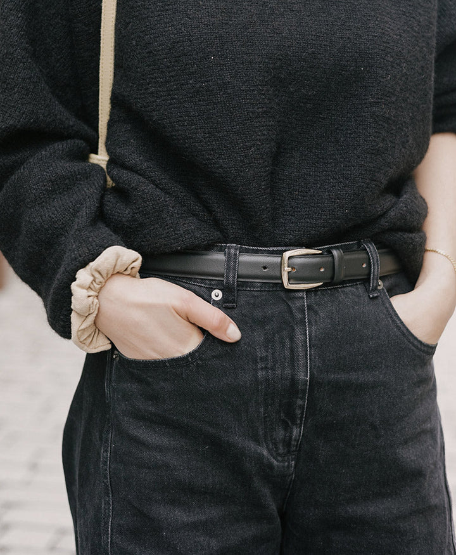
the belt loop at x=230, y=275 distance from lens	86.8 centimeters.
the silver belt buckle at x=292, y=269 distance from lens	87.5 centimeters.
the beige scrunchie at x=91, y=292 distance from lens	84.9 centimeters.
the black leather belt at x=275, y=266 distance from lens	87.8 centimeters.
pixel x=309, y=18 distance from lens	88.1 centimeters.
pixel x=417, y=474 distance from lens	91.5 centimeters.
